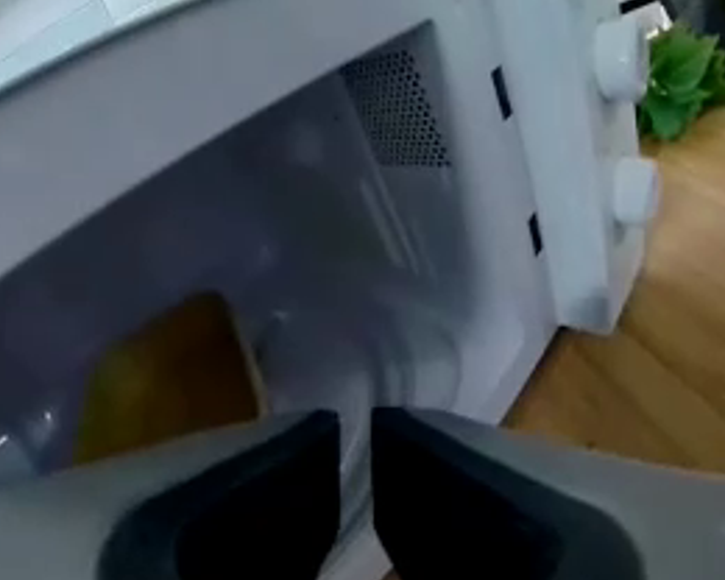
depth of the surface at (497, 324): 0.238 metres
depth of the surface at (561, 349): 0.273 metres
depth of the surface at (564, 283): 0.236 metres
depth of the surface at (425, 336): 0.264 metres
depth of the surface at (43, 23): 3.378 metres
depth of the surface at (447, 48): 0.138 metres
